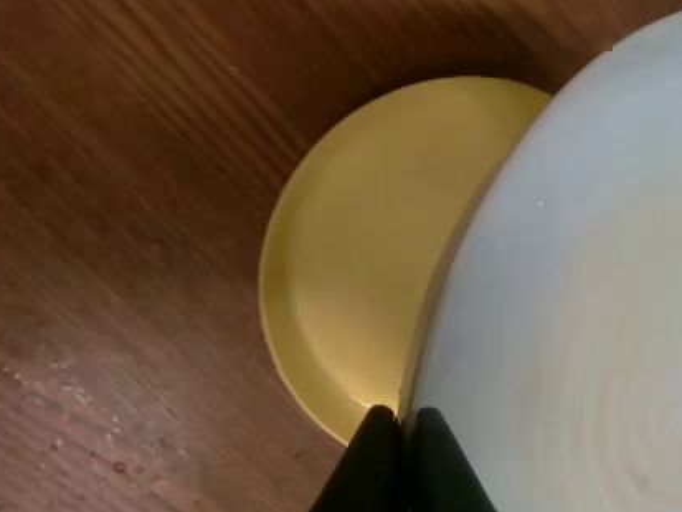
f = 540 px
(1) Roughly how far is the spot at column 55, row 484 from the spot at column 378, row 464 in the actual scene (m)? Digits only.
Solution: 0.255
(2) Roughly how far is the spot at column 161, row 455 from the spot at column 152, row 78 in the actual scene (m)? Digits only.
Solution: 0.175
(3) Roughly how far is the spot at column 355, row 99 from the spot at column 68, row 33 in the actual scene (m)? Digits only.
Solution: 0.122
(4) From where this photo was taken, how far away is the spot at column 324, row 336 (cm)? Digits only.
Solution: 26.4
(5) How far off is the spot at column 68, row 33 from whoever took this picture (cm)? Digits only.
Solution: 23.4
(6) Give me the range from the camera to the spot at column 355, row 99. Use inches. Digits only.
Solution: 9.6
